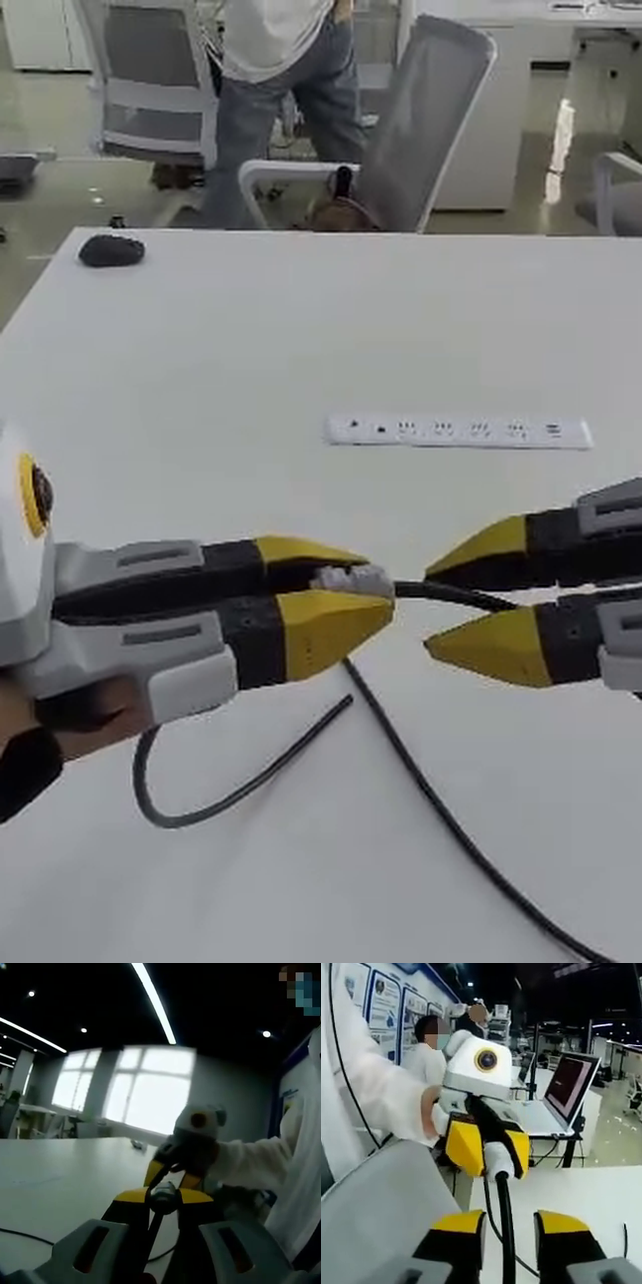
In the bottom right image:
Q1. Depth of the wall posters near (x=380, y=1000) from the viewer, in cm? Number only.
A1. 168.1

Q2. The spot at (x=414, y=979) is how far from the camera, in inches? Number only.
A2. 87.4

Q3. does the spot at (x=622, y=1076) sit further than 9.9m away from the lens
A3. Nope.

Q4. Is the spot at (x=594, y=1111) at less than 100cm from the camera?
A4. Nope.

